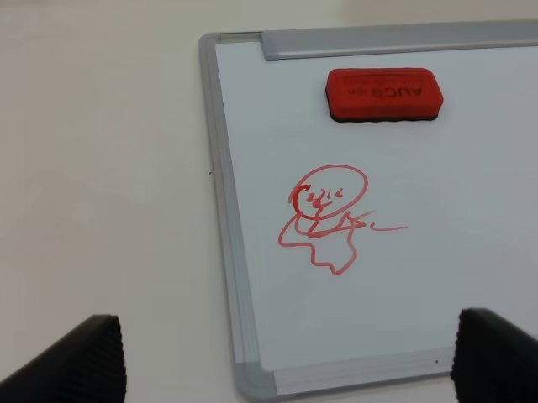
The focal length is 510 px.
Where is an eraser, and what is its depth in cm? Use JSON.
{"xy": [361, 94], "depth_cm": 49.1}
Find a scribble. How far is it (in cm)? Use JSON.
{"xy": [325, 207], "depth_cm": 42.4}
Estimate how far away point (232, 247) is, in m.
0.39
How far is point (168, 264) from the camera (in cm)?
38.3
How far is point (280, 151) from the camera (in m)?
0.46
